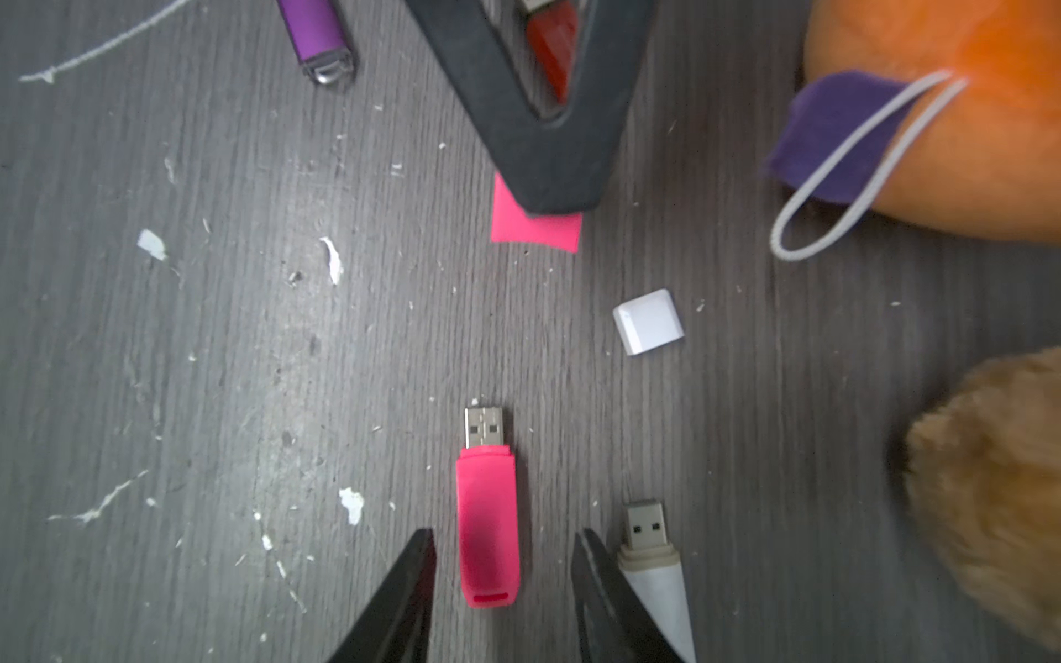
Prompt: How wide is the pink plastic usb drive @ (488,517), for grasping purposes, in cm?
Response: 1.8 centimeters.

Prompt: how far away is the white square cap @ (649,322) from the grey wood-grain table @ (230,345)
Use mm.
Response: 138 millimeters.

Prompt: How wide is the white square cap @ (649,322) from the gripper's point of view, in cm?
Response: 2.0 centimeters.

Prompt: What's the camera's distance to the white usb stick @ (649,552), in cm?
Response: 11.5 centimeters.

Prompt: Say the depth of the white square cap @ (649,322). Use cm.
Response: 12.0 centimeters.

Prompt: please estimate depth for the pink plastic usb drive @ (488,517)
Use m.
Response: 0.110 meters.

